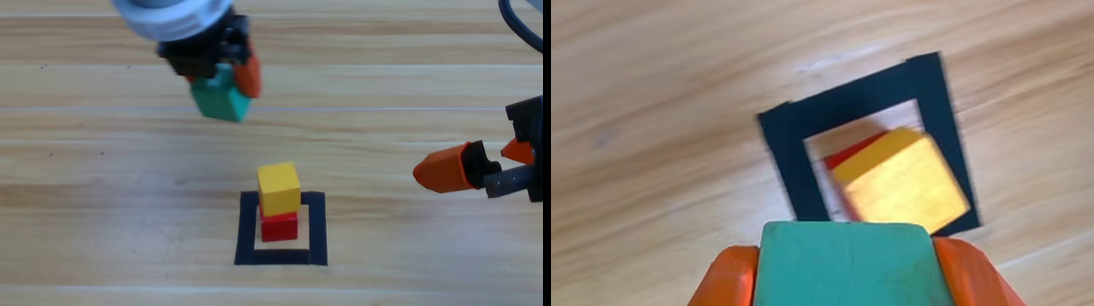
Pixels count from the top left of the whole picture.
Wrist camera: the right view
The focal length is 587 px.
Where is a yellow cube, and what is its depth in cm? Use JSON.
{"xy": [900, 183], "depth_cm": 23.9}
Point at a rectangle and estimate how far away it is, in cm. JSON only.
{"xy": [789, 146], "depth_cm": 31.1}
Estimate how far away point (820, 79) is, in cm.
30.3
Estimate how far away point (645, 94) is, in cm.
29.4
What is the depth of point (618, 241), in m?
0.31
